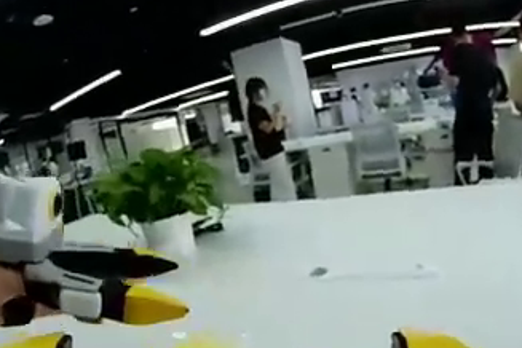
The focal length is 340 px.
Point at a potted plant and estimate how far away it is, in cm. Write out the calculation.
Position in the image: (168, 187)
Edge pixels: (140, 224), (193, 152)
Size in pixels = √((193 − 140)² + (224 − 152)²) = 89 px
Actual size ≈ 25.1 cm
Distance = focal length × actual size ÷ size in pixels = 340 × 25.1 ÷ 89 = 95.9 cm
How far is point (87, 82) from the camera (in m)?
5.066
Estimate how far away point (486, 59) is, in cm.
205.5
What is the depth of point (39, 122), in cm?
525.6
